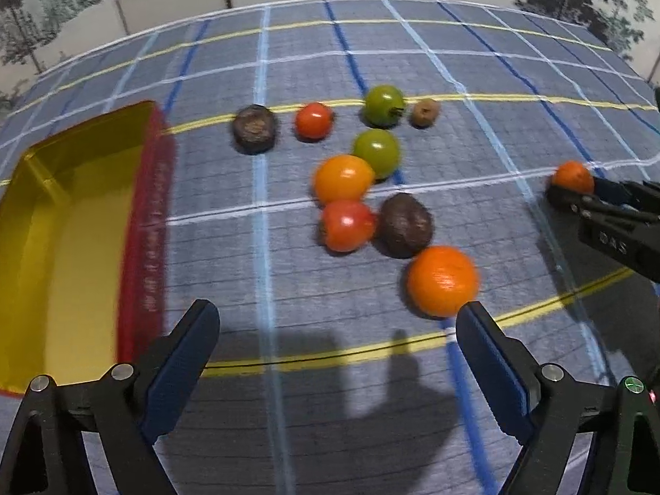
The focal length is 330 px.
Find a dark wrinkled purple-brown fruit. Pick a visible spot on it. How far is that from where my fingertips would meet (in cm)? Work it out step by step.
Where the fingertips would meet: at (335, 297), depth ~ 13.1 cm
Dark wrinkled purple-brown fruit: at (404, 223), depth ~ 18.6 cm
Forward = object depth - fingertip depth = 18.6 - 13.1 = 5.5 cm
Right of the fingertips ~ 4.0 cm
Down from the fingertips ~ -2.8 cm
Total distance = sqrt(forward**2 + right**2 + down**2) = sqrt(5.5**2 + 4.0**2 + (-2.8)**2) = 7.4 cm
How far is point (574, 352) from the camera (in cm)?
15.7
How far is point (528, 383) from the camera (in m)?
0.063
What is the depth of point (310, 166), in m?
0.250
